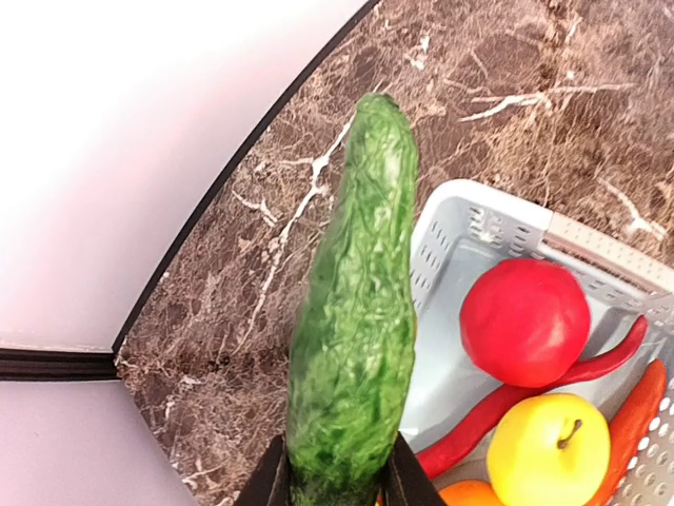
1. Which one is closer up, the spot at pixel <379, 473> or the spot at pixel <81, 154>? Use a full sentence.
Comparing how far the spot at pixel <379, 473> and the spot at pixel <81, 154> are from the camera, the nearer is the spot at pixel <379, 473>.
2. Please tell me the depth of the spot at pixel <97, 81> as seen from the camera. Report lengths in centimetres. Use a full sentence.
From the lens, the spot at pixel <97, 81> is about 23.9cm away.
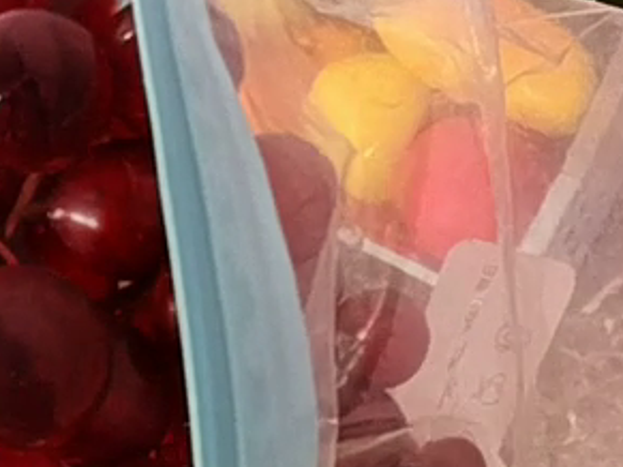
3. Which one is closer up, the spot at pixel <195, 157> or the spot at pixel <585, 354>? Use a full sentence.
Comparing how far the spot at pixel <195, 157> and the spot at pixel <585, 354> are from the camera, the nearer is the spot at pixel <195, 157>.
4. Please tell me the depth of the spot at pixel <5, 416> as seen from the camera. Report lengths in centimetres. Use a full sentence.
From the lens, the spot at pixel <5, 416> is about 7.7cm away.
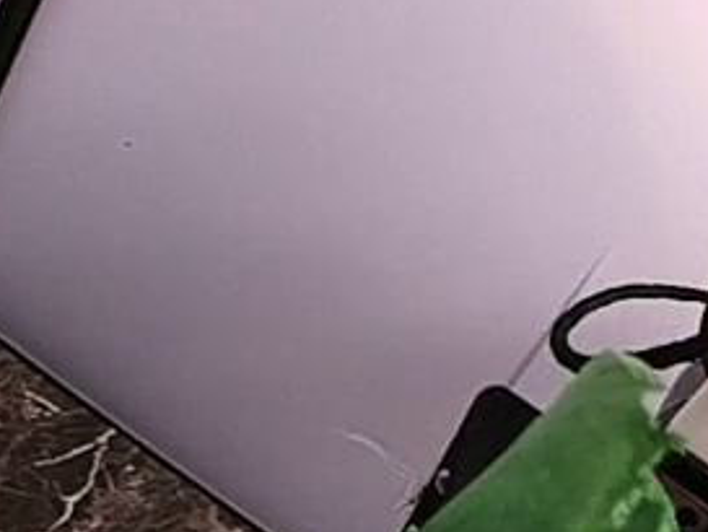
5. Which one is closer up, the spot at pixel <190, 476> or the spot at pixel <486, 71>? Use a full sentence.
Comparing how far the spot at pixel <190, 476> and the spot at pixel <486, 71> are from the camera, the nearer is the spot at pixel <486, 71>.
6. Please tell me the depth of the spot at pixel <615, 234> as seen from the camera. Report lengths in centimetres. Use a full sentence.
From the lens, the spot at pixel <615, 234> is about 76.3cm away.
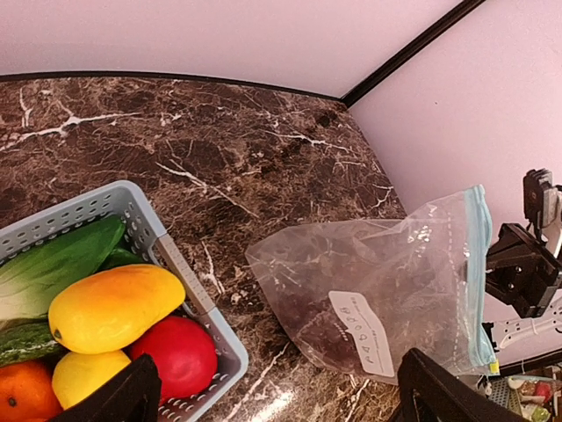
7. Which one is closer up, the spot at pixel <18, 127> or the spot at pixel <508, 218>? Use a full sentence.
Comparing how far the spot at pixel <18, 127> and the spot at pixel <508, 218> are from the camera, the nearer is the spot at pixel <18, 127>.
8. Please tell me the depth of the spot at pixel <188, 324> as seen from the camera. Report lengths in centimetres. Use a full sentence.
From the lens, the spot at pixel <188, 324> is about 23.9cm away.
